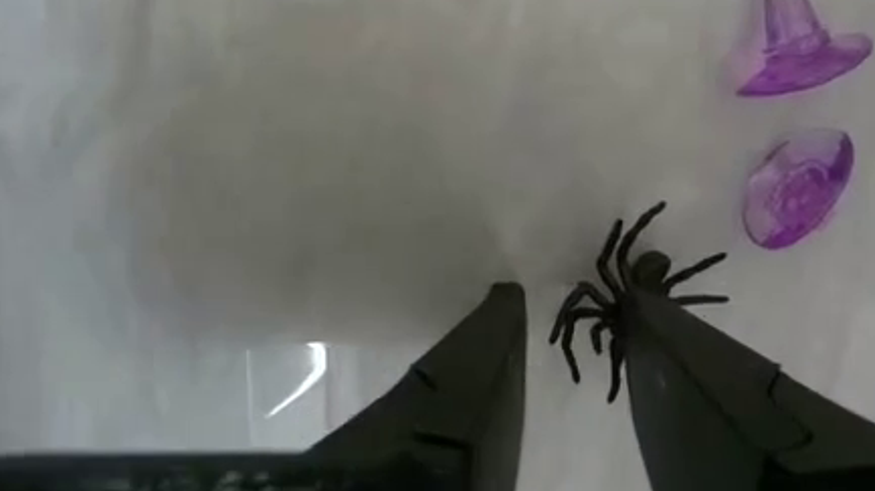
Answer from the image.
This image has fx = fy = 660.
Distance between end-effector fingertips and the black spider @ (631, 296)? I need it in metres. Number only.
0.012

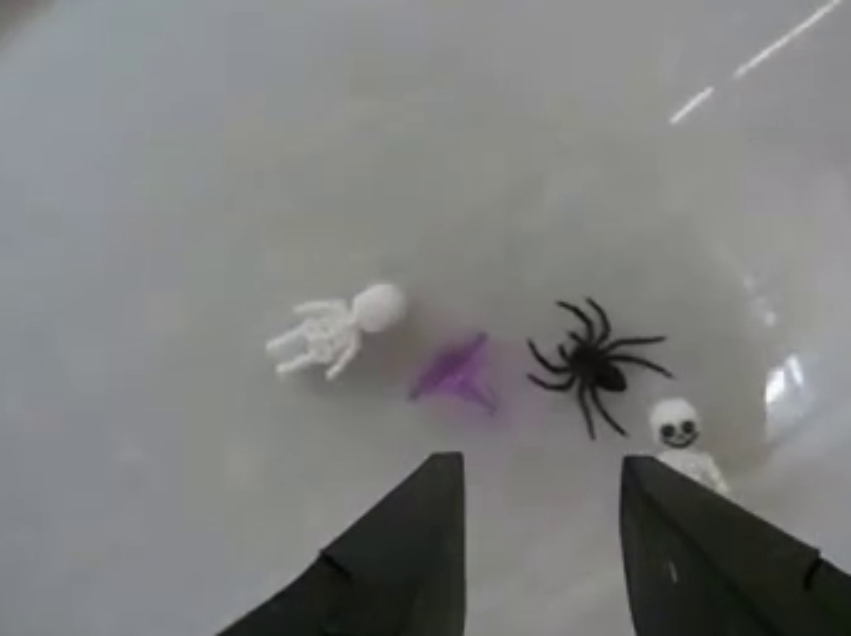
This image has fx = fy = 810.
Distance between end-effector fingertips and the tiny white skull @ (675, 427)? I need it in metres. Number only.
0.088

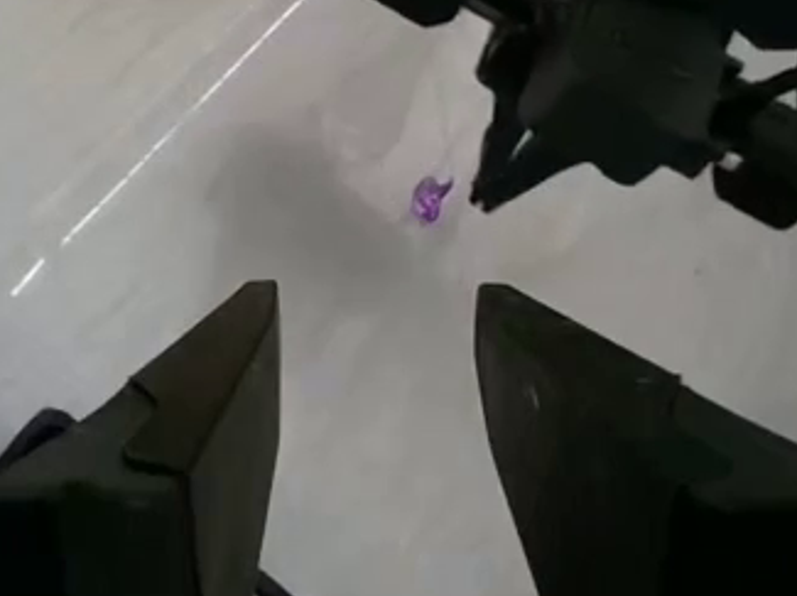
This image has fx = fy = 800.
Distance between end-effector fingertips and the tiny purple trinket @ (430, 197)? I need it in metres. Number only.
0.292

